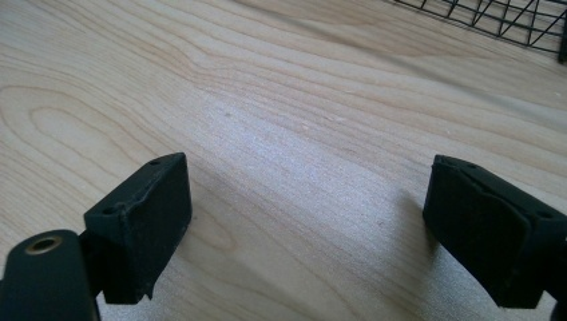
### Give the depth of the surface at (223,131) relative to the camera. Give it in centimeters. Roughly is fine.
Estimated at 12 cm.

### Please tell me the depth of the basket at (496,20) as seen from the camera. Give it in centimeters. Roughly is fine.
The depth is 14 cm.

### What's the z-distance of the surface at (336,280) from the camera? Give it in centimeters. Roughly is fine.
Roughly 9 cm.

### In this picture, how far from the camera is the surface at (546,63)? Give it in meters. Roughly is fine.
I'd estimate 0.13 m.

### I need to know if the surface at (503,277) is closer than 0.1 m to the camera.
Yes.

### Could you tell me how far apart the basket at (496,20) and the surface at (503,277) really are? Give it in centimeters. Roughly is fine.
Best guess: 14 cm.

